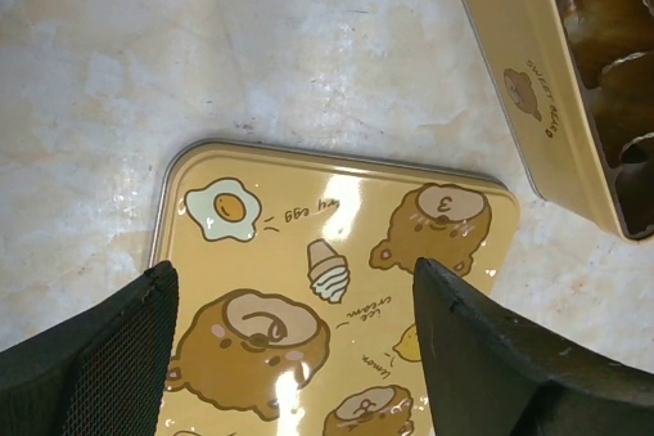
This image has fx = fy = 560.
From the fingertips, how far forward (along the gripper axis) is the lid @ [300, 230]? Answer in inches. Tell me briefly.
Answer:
2.9 in more.
